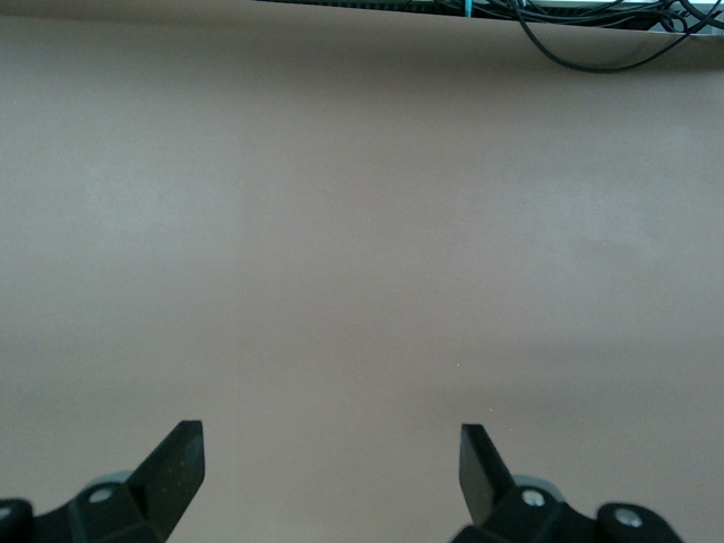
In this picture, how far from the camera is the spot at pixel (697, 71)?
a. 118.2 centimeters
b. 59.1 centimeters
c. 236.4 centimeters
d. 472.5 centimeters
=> b
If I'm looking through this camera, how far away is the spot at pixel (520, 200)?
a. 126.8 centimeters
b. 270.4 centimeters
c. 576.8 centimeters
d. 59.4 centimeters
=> d
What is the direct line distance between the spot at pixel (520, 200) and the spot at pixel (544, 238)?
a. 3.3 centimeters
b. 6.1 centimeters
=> b
